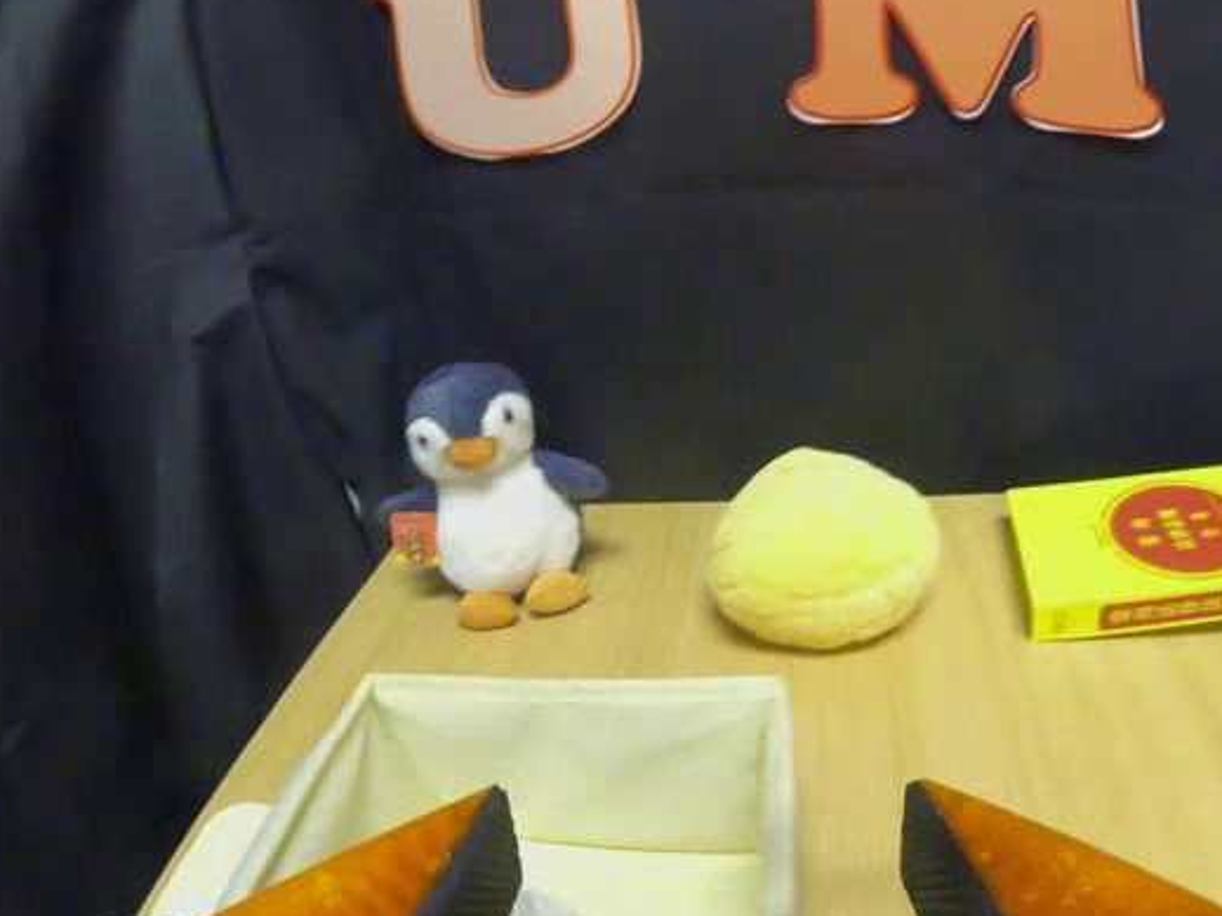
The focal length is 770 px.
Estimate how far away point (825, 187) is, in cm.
68.4
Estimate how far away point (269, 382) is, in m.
0.870
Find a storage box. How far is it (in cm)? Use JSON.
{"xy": [643, 766], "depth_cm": 33.0}
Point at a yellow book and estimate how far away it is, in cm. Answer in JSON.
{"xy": [1178, 547], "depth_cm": 53.2}
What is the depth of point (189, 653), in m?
0.832
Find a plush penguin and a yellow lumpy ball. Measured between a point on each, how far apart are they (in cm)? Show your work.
Plush penguin: pixel (507, 488), depth ~ 58.7 cm
Yellow lumpy ball: pixel (822, 535), depth ~ 51.4 cm
Difference in the image plane ~ 23.5 cm
Depth difference = 58.7 - 51.4 = 7.3 cm
Distance = sqrt(difference in the image plane**2 + depth difference**2) = sqrt(23.5**2 + 7.3**2) = 24.6 cm
